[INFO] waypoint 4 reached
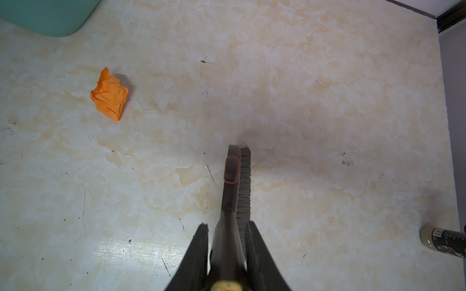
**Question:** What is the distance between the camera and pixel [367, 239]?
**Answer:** 29.2 centimeters

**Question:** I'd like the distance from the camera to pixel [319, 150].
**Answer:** 30.8 centimeters

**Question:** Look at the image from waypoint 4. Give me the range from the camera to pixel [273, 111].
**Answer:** 30.7 centimeters

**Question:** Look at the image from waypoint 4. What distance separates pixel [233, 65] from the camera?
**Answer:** 31.1 centimeters

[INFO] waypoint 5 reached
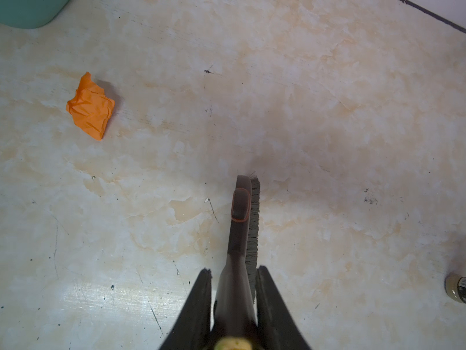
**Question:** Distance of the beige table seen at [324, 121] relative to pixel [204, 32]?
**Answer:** 23.6 centimeters

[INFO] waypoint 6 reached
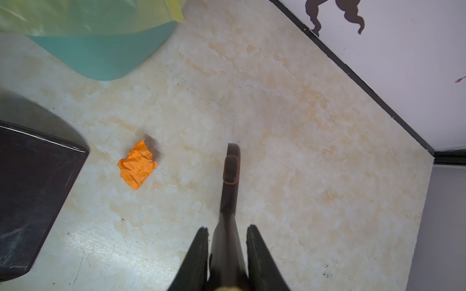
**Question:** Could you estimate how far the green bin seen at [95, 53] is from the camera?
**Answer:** 17.0 centimeters

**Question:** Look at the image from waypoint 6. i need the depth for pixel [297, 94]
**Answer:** 37.1 centimeters

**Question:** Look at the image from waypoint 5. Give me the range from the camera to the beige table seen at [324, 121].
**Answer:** 32.6 centimeters

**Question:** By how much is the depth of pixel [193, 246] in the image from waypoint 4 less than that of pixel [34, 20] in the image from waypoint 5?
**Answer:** 16.8 centimeters

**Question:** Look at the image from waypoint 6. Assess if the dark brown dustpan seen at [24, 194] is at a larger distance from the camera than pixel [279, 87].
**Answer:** no

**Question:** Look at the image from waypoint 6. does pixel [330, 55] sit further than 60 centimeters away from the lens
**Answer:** no

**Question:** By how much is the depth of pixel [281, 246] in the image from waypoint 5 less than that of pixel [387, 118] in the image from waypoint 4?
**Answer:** 6.1 centimeters

